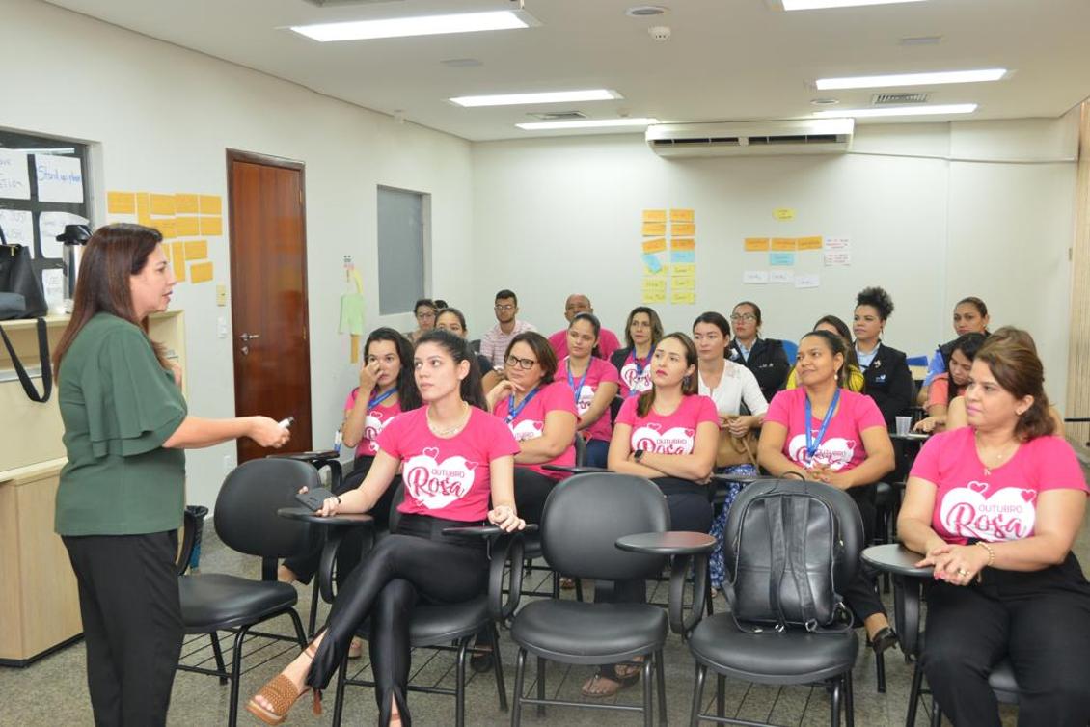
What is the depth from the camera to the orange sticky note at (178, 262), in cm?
552.0
